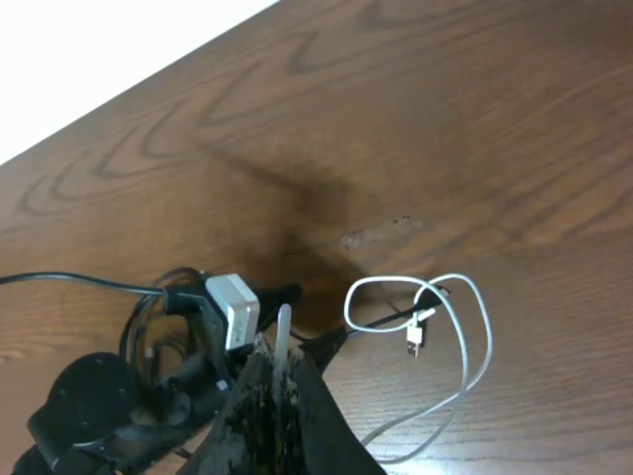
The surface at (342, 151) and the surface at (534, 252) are 0.202 m apart.
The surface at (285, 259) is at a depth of 0.468 m.
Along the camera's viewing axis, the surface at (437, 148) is 0.417 m out.
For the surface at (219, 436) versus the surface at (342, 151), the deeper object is the surface at (342, 151).
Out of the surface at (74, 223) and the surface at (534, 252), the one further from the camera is the surface at (74, 223).
